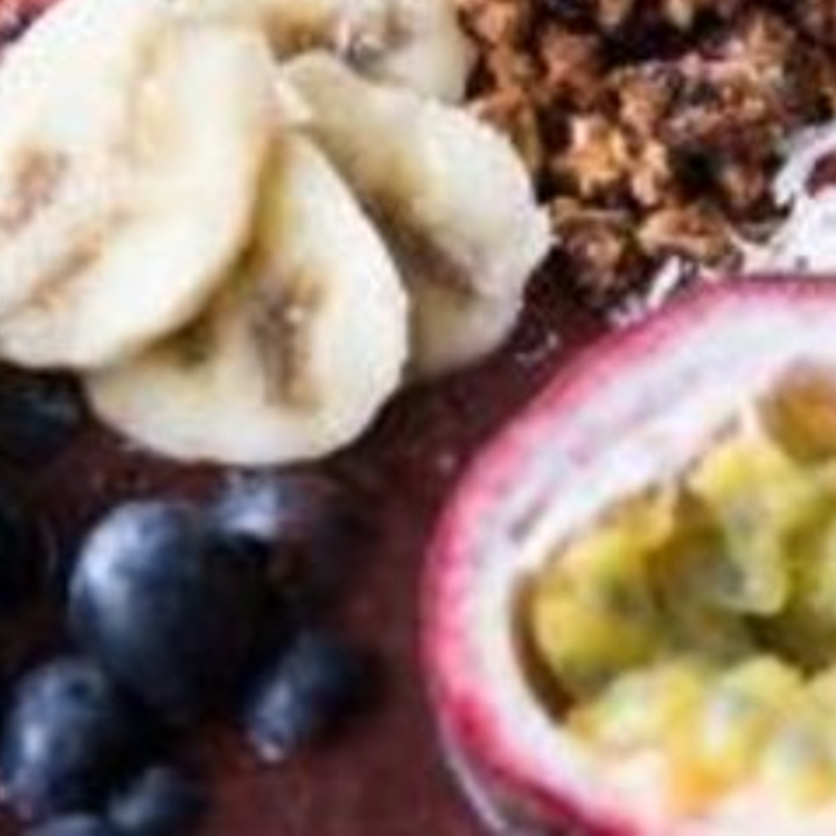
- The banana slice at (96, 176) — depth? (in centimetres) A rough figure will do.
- Around 62 cm
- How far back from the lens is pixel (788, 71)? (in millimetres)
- Around 616 mm
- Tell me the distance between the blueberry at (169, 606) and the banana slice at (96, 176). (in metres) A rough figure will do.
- Around 0.06 m
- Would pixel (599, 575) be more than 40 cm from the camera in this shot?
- Yes
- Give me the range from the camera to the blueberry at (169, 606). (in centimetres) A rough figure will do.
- Around 57 cm
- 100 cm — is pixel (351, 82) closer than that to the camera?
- Yes
